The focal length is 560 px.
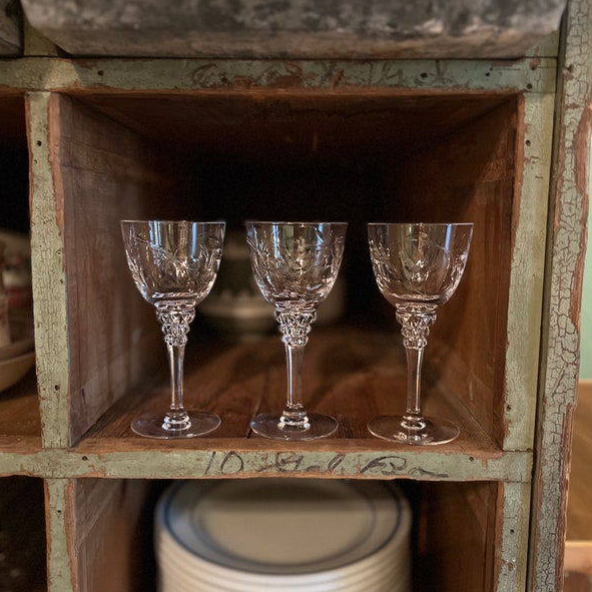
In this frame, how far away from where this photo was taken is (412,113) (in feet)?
1.80

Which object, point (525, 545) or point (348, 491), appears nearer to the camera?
point (525, 545)

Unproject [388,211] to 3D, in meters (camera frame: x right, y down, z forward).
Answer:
(0.17, -0.15, 1.03)

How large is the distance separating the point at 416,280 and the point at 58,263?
326 millimetres

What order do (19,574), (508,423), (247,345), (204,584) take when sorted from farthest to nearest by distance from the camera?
(247,345) → (19,574) → (204,584) → (508,423)

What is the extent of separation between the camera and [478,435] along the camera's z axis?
1.72ft

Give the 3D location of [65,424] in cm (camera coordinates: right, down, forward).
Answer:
(-20, 11, 49)

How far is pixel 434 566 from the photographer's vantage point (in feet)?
2.44

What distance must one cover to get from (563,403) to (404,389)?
8.9 inches

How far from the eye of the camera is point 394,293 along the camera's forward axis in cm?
57

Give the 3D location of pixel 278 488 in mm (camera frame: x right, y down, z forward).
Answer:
(-23, 264, 771)

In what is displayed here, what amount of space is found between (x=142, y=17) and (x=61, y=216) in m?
0.17

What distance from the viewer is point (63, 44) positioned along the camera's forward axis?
43 centimetres

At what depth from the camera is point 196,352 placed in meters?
0.85

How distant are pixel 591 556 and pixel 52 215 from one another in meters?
0.65

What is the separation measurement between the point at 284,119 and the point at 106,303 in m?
0.27

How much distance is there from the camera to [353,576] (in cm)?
59

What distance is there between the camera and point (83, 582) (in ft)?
1.71

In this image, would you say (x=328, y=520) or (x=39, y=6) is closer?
(x=39, y=6)

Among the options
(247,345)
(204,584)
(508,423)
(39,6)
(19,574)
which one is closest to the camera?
(39,6)

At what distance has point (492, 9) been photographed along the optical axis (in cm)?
39

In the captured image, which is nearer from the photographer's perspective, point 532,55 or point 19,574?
point 532,55

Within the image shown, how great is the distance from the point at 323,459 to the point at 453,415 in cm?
17
